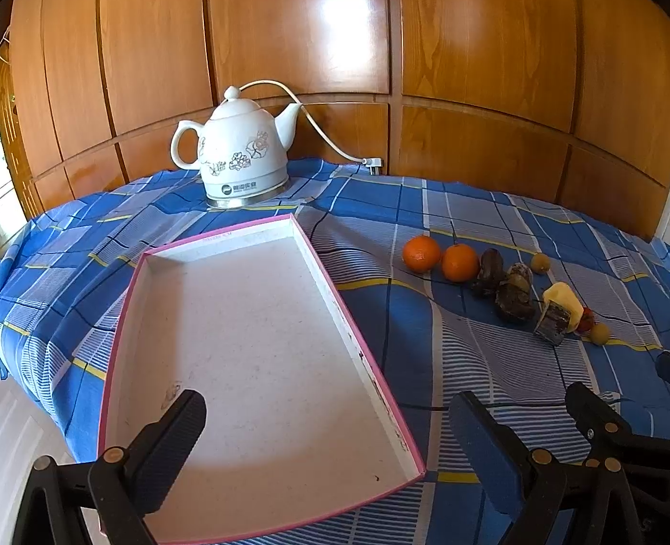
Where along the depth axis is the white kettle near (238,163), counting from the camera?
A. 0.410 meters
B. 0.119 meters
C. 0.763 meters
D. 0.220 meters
A
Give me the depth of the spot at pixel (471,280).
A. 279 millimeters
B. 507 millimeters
A
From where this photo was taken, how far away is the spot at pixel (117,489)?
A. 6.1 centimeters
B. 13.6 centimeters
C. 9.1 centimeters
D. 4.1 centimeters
D
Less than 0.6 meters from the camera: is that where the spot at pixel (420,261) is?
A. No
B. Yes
B
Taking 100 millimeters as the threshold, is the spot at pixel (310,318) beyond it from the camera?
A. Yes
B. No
A
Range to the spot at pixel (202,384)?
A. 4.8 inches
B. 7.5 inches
B
